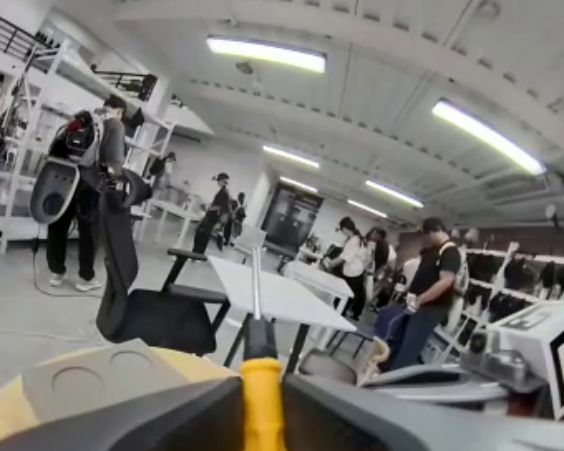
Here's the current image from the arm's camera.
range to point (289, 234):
4.952 m
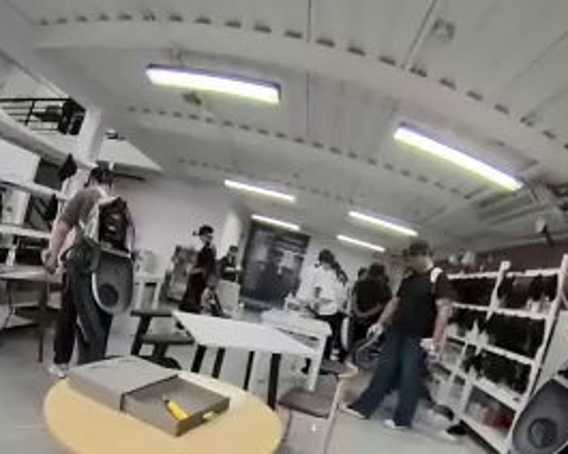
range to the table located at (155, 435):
0.577 m
